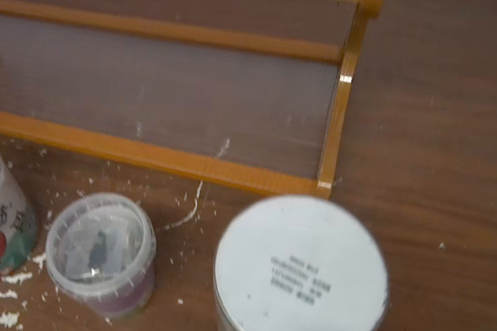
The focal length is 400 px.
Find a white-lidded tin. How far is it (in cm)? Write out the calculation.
Pixel: (298, 262)
Edges: (217, 305), (387, 291)
Size in pixels = √((387 − 217)² + (305 − 291)²) = 171 px
True size ≈ 8.1 cm
Distance from the camera = focal length × true size ÷ size in pixels = 400 × 8.1 ÷ 171 = 18.9 cm
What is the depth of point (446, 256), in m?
0.31
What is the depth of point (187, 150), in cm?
37.6
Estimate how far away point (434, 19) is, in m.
0.47
